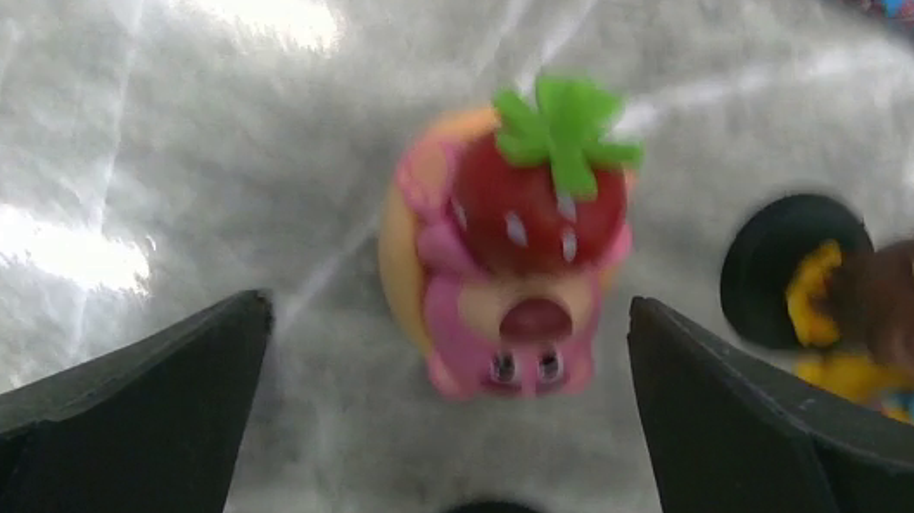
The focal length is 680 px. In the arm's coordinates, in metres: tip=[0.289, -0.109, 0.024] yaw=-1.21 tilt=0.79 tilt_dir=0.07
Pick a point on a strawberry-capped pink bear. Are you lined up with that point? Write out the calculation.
Strawberry-capped pink bear: at (508, 242)
Going straight down, the gripper lands at: (444, 309)
Gap right in the picture ≈ 0.002 m
Gap up in the picture ≈ 0.020 m
Picture right, in the arm's axes = (cos(yaw), sin(yaw)) = (cos(-1.21), sin(-1.21)) = (0.353, -0.936)
Picture up, in the arm's axes = (-sin(yaw), cos(yaw)) = (0.936, 0.353)
Move = gap right × picture right + gap up × picture up = 0.002 × (0.353, -0.936) + 0.020 × (0.936, 0.353) = (0.019, 0.005) m
New position = tip + move = (0.289, -0.109) + (0.019, 0.005) = (0.308, -0.104) m
Distance to move = √(0.019² + 0.005²) = 0.01965 m
Lined up (within 0.02 m)? 0.01965 < 0.02, so yes
